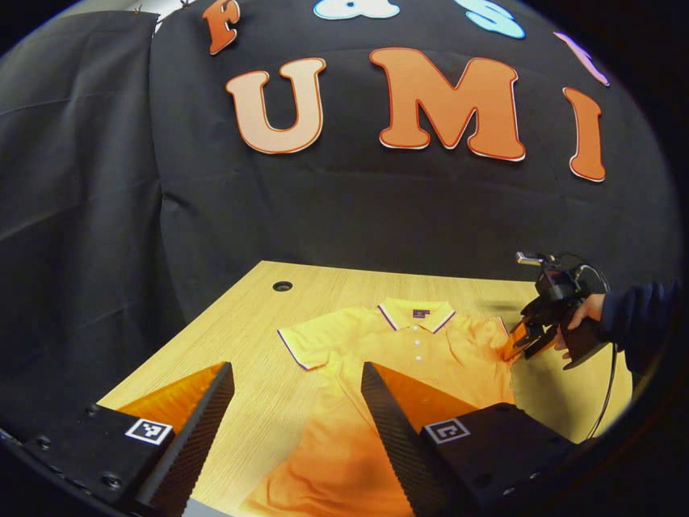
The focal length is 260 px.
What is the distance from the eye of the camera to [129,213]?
628mm

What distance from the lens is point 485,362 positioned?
406 millimetres

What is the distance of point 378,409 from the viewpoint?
11.8 cm

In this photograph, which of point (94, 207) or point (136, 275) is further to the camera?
point (136, 275)

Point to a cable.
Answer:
(607, 397)

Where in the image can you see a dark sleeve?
(640, 320)

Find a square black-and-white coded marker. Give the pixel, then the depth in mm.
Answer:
[149, 431], 51 mm

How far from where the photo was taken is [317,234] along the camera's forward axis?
2.453ft

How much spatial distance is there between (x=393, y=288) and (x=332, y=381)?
0.36 meters

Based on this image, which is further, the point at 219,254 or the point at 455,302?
the point at 219,254

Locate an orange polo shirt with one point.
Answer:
(393, 364)

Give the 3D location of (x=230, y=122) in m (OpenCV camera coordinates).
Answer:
(-0.323, -0.474, 0.625)

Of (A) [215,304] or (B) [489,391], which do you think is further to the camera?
(A) [215,304]

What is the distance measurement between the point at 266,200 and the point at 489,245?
0.66 metres

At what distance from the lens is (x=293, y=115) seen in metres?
0.58

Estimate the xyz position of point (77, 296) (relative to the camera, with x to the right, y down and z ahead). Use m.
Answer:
(-0.806, 0.140, 0.464)

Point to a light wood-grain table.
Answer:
(256, 315)

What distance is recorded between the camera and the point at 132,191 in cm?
62.4

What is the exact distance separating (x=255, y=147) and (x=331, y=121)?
241mm

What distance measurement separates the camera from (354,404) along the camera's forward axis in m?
0.35

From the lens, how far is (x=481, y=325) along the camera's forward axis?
52.1cm

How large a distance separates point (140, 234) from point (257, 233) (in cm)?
42.8
